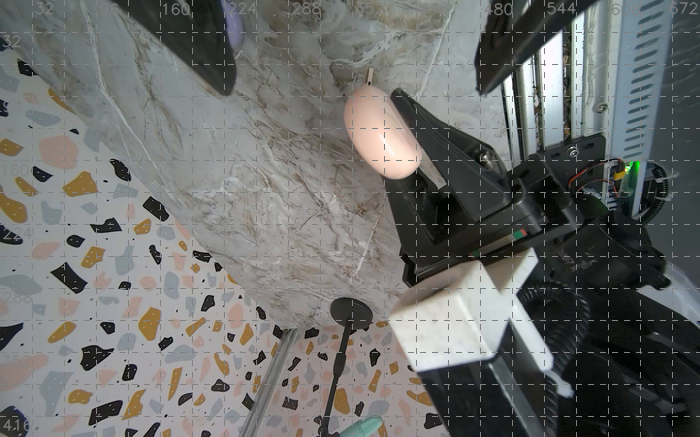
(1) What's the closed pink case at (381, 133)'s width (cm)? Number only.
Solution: 2.8
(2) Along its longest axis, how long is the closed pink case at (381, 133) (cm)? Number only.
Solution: 4.8
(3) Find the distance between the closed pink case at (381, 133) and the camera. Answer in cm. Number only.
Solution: 12.0
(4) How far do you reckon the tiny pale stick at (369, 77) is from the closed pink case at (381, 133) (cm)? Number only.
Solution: 24.3
